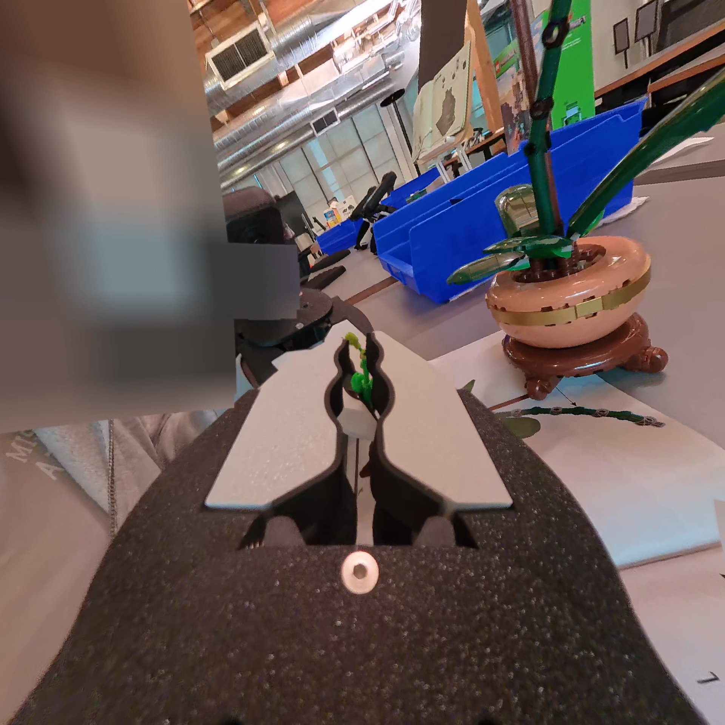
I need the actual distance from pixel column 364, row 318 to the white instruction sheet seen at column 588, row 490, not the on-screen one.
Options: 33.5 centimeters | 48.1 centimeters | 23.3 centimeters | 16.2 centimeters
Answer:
16.2 centimeters
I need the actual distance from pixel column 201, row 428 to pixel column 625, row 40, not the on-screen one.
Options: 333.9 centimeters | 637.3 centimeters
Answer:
637.3 centimeters
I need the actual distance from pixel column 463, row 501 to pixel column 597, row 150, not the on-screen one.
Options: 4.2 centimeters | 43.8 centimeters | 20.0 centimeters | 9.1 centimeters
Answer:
43.8 centimeters
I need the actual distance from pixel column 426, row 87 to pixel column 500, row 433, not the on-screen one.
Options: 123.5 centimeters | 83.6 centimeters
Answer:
123.5 centimeters
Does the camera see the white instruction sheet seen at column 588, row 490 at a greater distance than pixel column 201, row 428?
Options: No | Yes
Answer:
No
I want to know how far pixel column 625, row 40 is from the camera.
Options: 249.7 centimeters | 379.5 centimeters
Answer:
379.5 centimeters
